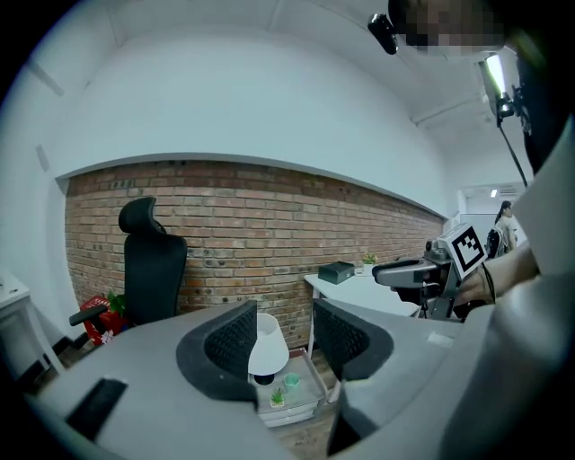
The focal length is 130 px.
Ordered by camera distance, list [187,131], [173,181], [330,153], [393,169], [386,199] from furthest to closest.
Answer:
1. [386,199]
2. [393,169]
3. [330,153]
4. [173,181]
5. [187,131]

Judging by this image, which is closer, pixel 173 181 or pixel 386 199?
pixel 173 181

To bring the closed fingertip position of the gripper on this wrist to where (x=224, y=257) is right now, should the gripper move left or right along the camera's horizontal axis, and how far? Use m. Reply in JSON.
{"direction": "left", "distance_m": 0.381}

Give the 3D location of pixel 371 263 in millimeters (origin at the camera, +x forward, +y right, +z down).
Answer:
(932, 638, 246)

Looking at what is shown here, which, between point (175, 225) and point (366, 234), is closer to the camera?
point (175, 225)

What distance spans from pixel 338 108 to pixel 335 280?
1.268 metres

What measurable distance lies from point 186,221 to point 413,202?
84.23 inches

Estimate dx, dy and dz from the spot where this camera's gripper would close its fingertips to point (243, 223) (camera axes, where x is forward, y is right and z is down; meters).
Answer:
(0.674, -0.266, -0.102)

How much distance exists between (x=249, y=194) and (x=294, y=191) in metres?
0.290

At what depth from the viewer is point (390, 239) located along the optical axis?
4.061ft

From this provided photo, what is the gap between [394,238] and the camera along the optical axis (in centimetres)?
126.9

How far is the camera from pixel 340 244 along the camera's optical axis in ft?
3.315

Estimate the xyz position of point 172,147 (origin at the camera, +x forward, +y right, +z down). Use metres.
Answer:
(0.505, -0.588, -0.428)

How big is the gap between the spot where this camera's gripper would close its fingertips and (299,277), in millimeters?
846

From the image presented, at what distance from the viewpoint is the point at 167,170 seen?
62.0 centimetres

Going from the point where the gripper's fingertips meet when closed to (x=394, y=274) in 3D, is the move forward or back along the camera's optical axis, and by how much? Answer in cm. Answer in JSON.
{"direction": "forward", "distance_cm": 5.5}

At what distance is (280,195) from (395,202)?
130.3cm

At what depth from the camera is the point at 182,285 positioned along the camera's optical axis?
0.672 metres

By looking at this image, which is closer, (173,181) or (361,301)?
(361,301)

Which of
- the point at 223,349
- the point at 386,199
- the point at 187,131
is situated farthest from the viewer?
the point at 386,199

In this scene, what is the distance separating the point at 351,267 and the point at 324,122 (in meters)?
1.019

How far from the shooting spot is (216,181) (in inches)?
28.40

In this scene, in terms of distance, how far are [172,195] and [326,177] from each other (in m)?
1.028

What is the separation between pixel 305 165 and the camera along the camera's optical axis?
0.745 metres

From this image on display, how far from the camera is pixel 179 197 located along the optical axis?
65.7 centimetres

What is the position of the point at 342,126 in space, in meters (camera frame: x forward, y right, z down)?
(0.832, 0.411, -0.790)

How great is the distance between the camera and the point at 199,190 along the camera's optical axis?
2.280 ft
